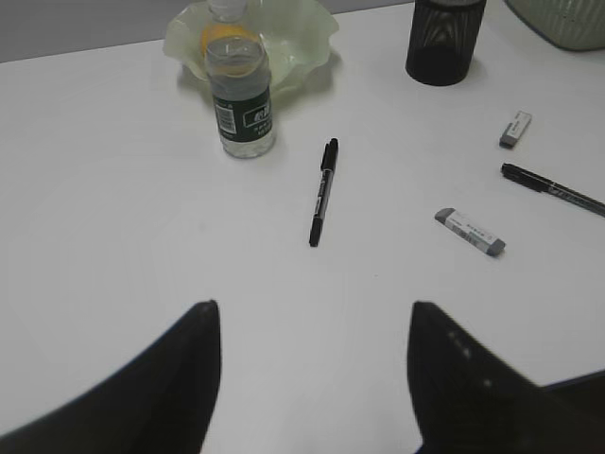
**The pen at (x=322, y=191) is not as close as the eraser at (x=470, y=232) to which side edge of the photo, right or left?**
Right

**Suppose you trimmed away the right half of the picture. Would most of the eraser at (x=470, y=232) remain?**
No

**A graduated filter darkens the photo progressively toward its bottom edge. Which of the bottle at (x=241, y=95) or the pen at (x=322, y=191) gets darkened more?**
The pen

